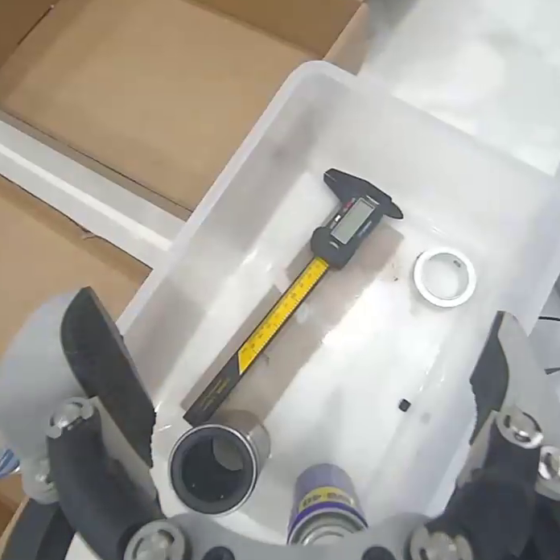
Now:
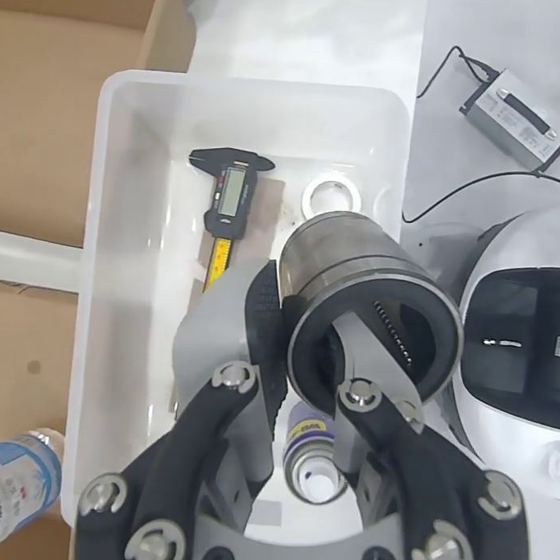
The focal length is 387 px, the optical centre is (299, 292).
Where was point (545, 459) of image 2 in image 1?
out of view
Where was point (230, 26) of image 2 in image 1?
[383, 82]
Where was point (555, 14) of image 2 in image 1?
out of view
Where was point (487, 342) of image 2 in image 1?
hidden
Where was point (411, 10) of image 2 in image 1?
[559, 128]
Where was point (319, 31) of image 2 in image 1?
[465, 115]
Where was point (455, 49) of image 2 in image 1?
hidden
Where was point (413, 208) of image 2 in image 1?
hidden
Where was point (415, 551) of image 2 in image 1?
on the gripper
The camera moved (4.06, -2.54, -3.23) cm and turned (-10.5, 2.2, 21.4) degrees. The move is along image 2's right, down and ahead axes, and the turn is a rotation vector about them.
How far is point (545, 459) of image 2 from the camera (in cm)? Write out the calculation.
Match in image 1: out of view, so can't triangulate
Estimated depth ≈ 68.6 cm
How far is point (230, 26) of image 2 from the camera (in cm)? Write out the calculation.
Match in image 1: (383, 82)
Lens distortion: too large to triangulate
Estimated depth ≈ 34.3 cm
